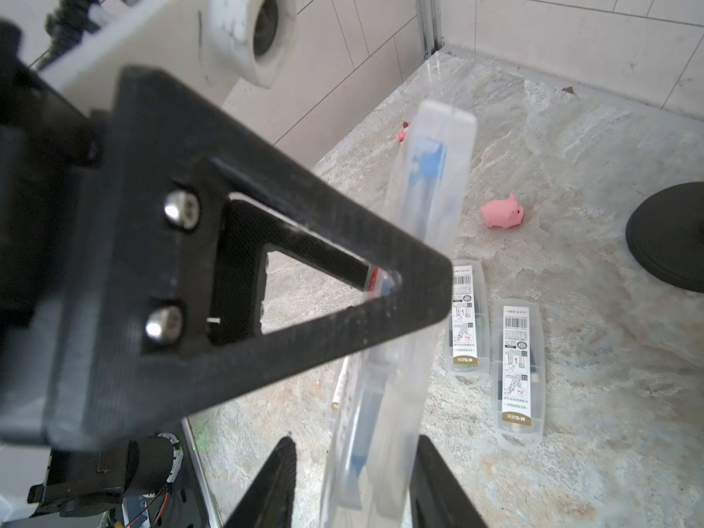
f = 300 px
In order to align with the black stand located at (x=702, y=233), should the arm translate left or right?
The black stand located at (x=702, y=233) lies to the gripper's right.

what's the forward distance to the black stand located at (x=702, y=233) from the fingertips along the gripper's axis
Only counting the approach direction, the black stand located at (x=702, y=233) is forward of the fingertip plane by 22 cm.

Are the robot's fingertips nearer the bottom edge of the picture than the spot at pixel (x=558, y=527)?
No.

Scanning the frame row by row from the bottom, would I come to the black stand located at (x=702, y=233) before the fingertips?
No.

